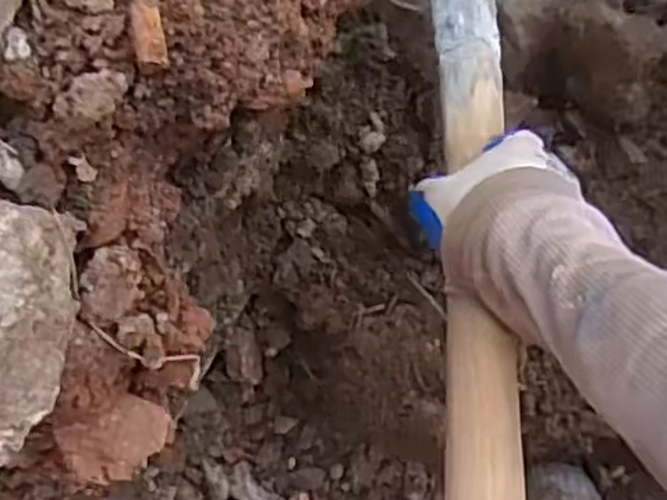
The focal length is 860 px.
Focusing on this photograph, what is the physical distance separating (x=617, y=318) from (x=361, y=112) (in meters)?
0.367

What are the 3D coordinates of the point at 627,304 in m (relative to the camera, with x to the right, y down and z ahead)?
(0.117, 0.022, 0.362)

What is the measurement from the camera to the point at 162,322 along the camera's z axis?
1.621 feet

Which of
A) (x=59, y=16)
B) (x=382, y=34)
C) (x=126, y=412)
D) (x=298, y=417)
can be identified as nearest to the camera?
(x=59, y=16)

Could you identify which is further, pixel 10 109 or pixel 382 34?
pixel 382 34

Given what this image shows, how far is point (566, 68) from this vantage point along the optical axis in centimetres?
70.1

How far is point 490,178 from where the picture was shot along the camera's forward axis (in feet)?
1.511

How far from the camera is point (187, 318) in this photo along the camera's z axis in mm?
506

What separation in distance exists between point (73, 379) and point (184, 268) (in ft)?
0.364

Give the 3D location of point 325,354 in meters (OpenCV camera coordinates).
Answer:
(-0.008, 0.086, 0.713)

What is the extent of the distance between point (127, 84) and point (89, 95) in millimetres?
26

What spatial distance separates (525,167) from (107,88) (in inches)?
8.58

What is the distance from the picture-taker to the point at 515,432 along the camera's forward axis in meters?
0.418

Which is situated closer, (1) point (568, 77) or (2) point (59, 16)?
(2) point (59, 16)

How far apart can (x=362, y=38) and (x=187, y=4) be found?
0.862 feet

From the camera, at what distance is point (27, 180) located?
423 mm

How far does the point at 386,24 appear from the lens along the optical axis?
66.8cm

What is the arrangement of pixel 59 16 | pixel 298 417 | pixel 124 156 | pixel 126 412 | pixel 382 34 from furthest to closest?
pixel 298 417
pixel 382 34
pixel 126 412
pixel 124 156
pixel 59 16

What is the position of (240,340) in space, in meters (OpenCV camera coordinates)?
(-0.078, 0.076, 0.717)

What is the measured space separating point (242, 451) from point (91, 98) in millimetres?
467

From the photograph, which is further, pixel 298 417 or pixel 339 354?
pixel 298 417

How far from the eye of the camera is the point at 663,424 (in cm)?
33.4

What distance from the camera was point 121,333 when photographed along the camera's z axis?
48.6cm
